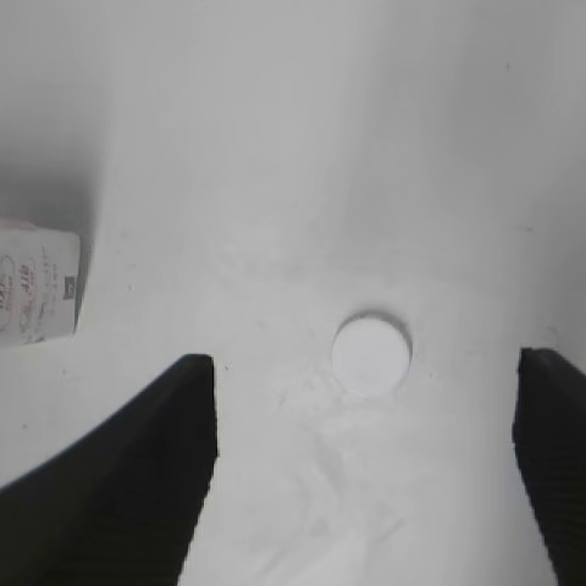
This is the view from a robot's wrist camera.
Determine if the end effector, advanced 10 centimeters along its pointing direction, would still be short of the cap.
yes
